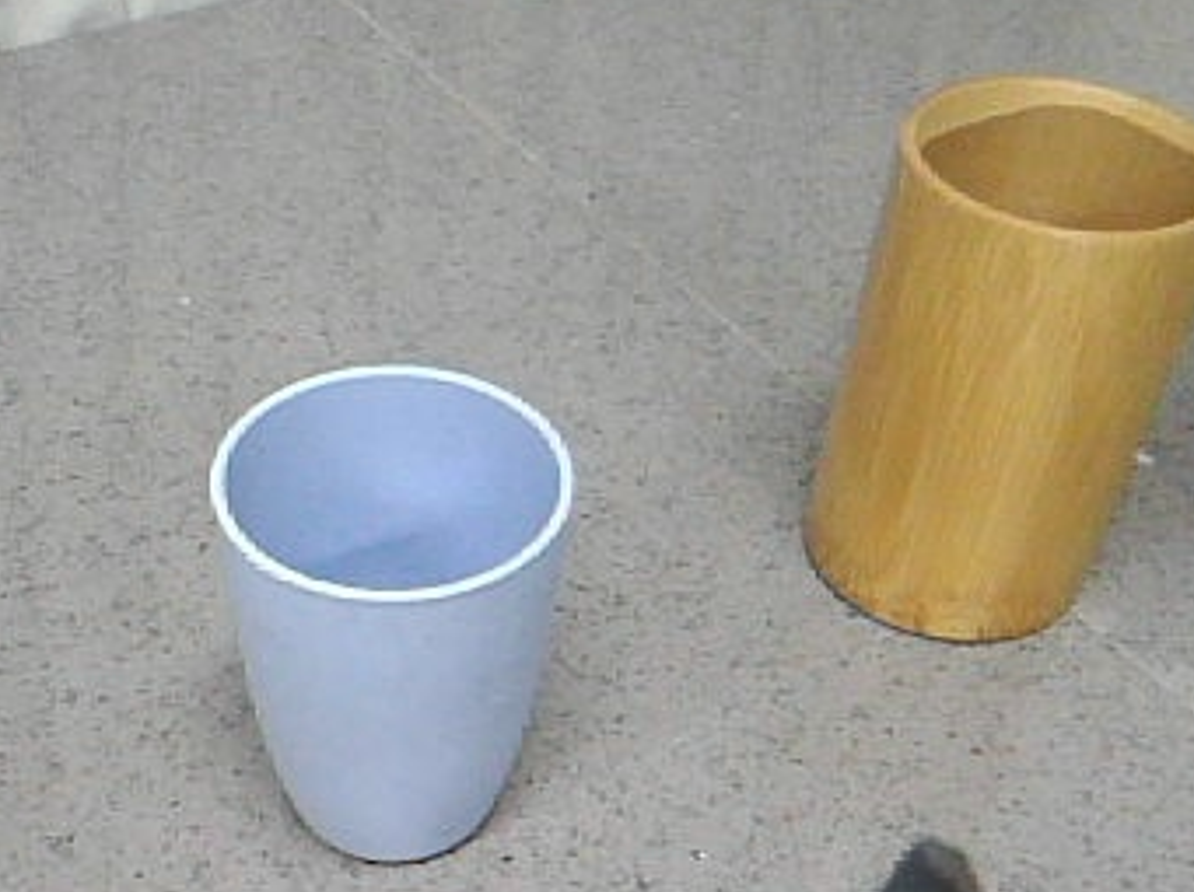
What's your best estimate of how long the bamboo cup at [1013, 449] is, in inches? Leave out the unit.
5.9
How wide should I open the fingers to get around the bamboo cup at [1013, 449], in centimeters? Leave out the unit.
7.7
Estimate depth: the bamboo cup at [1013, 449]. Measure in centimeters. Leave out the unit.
43.9
